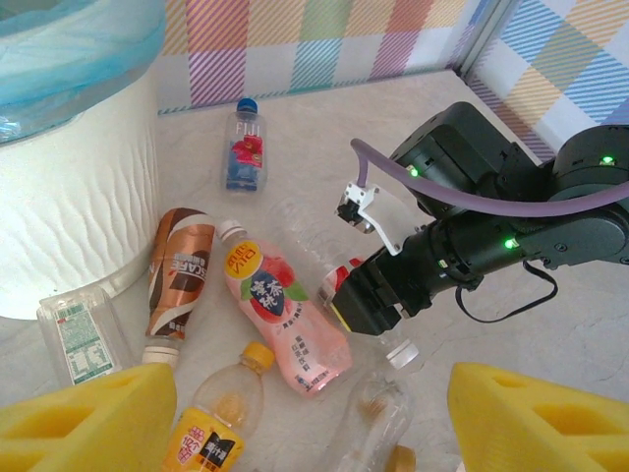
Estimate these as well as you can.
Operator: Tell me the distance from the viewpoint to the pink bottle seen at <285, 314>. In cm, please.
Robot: 37.9
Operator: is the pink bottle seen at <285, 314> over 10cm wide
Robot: No.
